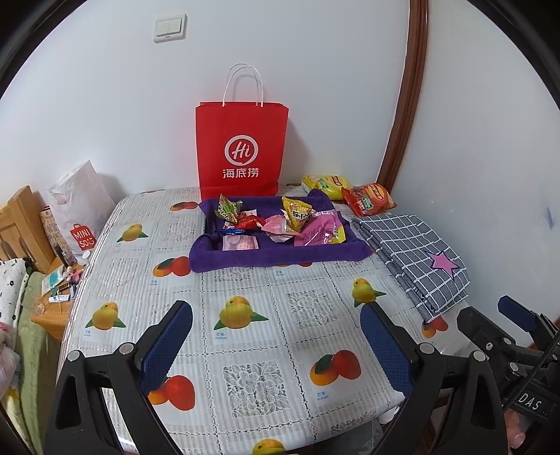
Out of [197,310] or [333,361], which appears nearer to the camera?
[333,361]

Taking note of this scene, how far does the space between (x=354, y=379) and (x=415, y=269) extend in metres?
0.29

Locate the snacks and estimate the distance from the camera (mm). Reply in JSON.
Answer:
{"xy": [277, 221], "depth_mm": 447}

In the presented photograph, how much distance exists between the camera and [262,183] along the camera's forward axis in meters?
0.59

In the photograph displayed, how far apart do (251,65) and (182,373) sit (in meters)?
0.70

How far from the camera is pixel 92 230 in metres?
0.48

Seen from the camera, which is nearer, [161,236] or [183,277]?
[183,277]

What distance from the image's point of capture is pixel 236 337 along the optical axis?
29.9cm

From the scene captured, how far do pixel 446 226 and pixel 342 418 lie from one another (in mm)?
657

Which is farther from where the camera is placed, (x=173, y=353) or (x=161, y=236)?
(x=161, y=236)

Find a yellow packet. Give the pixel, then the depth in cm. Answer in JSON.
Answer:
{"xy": [326, 182], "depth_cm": 65.1}

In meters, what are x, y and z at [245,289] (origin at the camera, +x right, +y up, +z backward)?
(-0.054, -0.083, -0.375)

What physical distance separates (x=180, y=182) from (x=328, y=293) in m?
0.56

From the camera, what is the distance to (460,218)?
49.1cm

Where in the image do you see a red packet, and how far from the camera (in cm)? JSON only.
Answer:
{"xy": [369, 198], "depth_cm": 61.4}

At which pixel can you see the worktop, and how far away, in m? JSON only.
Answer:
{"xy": [252, 298], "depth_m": 0.363}

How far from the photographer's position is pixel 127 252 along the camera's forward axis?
40.2 centimetres

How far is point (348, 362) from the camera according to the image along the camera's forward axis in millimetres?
281

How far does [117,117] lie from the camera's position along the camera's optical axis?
42.4 centimetres

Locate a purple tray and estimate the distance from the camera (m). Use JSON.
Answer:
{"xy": [280, 254], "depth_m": 0.416}

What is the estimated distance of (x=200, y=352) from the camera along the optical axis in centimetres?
27.1

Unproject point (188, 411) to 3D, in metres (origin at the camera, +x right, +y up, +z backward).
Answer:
(-0.115, -0.222, -0.200)
